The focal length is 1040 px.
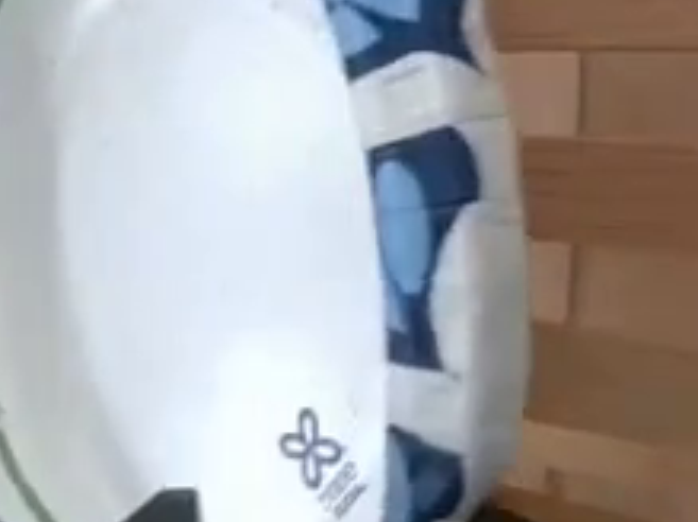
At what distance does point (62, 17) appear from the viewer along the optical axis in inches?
8.15

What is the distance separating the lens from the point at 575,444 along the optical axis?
155mm

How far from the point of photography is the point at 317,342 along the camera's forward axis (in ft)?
0.58

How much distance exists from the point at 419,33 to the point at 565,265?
0.225ft

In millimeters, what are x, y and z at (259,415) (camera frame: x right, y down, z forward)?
(-17, 28, 188)

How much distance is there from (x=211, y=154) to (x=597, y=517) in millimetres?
91

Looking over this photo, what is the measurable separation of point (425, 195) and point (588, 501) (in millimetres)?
78

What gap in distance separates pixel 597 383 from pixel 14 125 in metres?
0.13

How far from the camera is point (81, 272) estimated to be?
0.704 feet

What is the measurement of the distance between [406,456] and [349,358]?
0.252 feet

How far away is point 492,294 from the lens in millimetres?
95

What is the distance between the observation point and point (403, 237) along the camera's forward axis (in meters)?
0.10

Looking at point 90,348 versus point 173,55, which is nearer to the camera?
point 173,55

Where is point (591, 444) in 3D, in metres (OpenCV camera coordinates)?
(0.035, 0.027, 0.154)

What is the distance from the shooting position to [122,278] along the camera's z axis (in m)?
0.21

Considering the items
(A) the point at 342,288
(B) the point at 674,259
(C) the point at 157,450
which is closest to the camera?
(B) the point at 674,259

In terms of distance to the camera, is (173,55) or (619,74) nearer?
(619,74)

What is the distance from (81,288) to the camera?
0.707 feet

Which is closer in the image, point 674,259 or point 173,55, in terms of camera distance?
point 674,259

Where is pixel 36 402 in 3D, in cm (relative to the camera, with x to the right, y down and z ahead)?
(-6.9, 3.1, 21.8)

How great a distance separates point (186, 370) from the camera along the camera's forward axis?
0.20 meters

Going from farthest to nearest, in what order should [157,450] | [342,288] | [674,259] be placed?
[157,450] > [342,288] > [674,259]

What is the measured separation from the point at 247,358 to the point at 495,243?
101mm
